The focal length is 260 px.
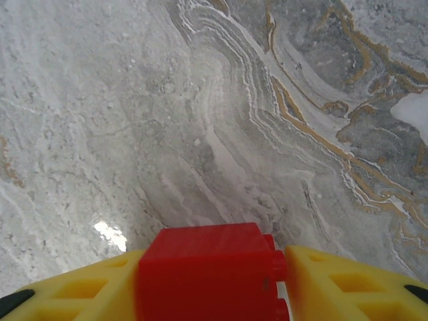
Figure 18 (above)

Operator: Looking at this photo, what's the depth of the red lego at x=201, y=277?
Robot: approximately 7.4 centimeters
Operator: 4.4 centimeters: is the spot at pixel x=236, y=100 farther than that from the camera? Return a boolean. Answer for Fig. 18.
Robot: true
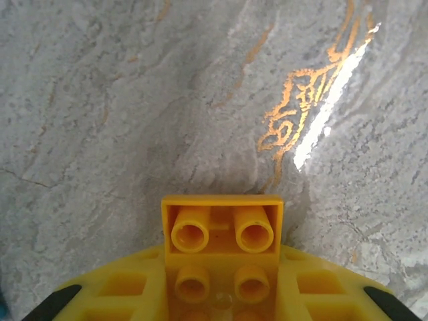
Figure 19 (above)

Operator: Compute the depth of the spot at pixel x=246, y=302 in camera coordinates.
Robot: approximately 7.1 centimeters
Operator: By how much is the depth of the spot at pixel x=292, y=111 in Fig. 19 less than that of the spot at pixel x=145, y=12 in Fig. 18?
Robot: 2.3 centimeters
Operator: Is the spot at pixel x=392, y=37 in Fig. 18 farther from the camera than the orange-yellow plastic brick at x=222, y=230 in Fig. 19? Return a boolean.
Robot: true
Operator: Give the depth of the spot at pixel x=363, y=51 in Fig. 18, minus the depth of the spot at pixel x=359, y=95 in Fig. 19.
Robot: 2.5 centimeters
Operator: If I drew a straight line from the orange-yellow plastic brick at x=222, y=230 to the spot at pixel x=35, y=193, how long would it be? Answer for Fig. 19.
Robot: approximately 6.5 centimeters
